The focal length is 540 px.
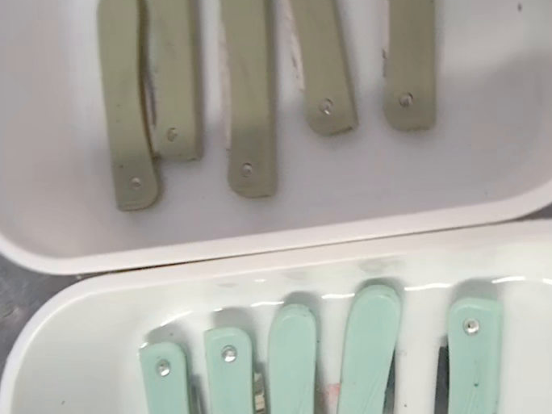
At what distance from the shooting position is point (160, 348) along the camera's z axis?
0.253m

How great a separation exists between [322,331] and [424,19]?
0.427 feet

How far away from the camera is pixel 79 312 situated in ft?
0.702

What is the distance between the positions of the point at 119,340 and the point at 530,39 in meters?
0.214

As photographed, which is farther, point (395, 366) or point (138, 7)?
point (138, 7)

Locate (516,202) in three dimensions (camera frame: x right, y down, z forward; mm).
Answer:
(73, -1, 158)

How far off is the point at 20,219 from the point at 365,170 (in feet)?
0.463

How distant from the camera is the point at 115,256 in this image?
0.202 metres

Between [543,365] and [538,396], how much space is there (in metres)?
0.012

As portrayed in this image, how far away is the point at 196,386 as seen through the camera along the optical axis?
0.253 m

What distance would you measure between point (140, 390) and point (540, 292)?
18.5cm

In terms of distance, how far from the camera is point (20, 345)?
0.210 meters

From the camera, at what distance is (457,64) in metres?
0.226

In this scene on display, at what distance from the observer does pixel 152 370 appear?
0.252m

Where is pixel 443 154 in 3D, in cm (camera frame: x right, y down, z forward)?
(7.1, -2.0, 22.3)

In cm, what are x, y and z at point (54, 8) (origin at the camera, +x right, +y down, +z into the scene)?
(-10.4, -8.7, 28.6)

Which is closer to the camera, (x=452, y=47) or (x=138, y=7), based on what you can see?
(x=452, y=47)

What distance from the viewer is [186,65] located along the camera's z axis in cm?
26.9

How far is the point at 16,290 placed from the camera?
11.44 inches

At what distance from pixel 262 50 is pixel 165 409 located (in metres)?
0.158
